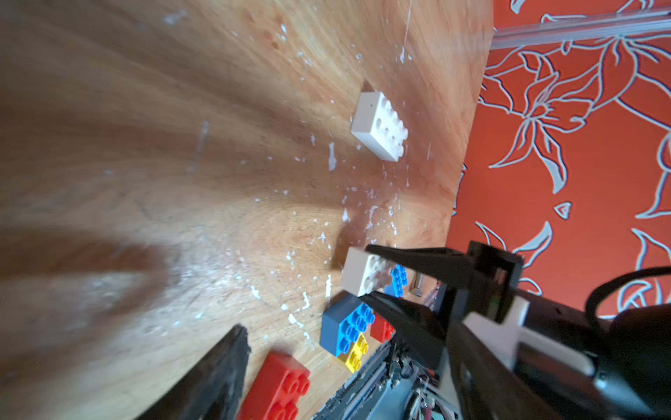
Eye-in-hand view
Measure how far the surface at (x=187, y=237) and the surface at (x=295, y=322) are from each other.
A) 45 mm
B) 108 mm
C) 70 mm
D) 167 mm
B
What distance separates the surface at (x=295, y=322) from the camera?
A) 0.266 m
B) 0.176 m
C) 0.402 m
B
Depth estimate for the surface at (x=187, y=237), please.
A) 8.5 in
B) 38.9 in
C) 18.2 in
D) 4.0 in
D
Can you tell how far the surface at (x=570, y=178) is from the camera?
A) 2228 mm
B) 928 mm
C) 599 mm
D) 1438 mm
C
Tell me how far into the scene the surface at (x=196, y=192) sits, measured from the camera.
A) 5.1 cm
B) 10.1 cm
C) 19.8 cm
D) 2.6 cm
B
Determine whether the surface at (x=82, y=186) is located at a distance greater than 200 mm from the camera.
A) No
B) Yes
A
